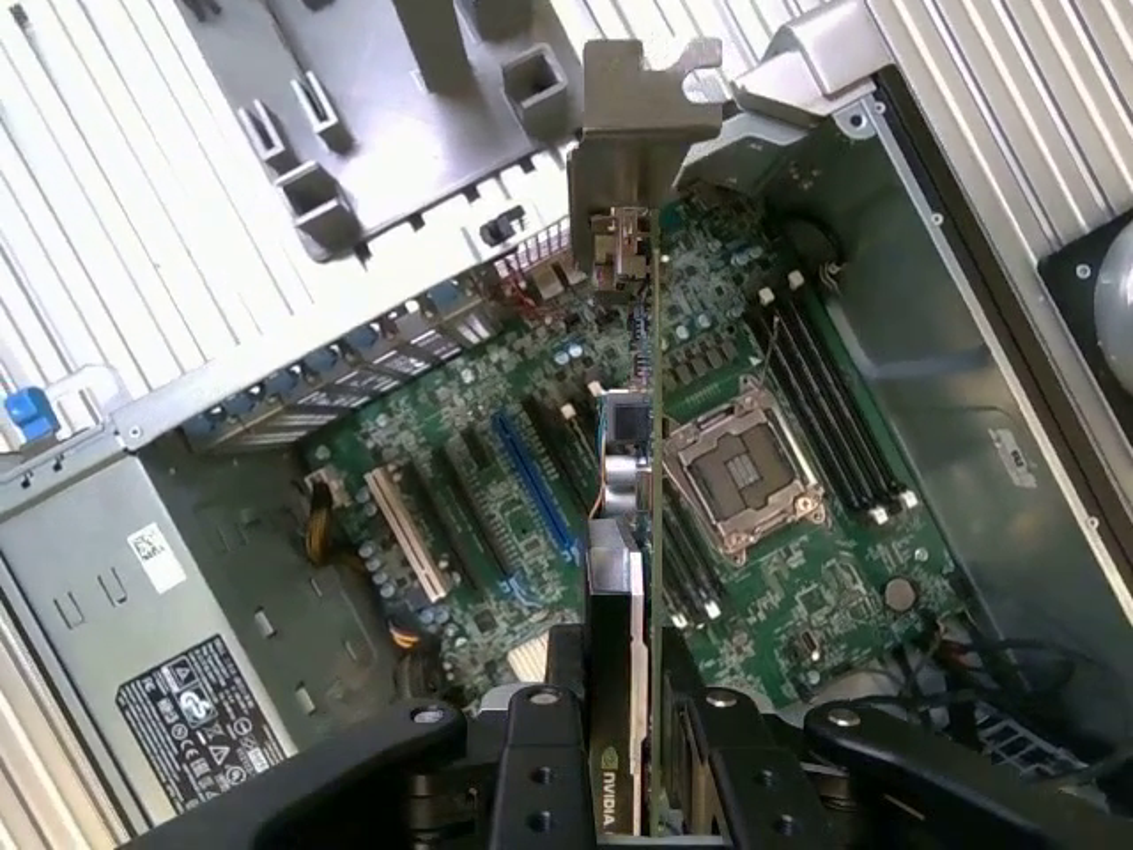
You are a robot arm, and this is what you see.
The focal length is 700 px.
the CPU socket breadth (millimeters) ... 75
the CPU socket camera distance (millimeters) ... 424
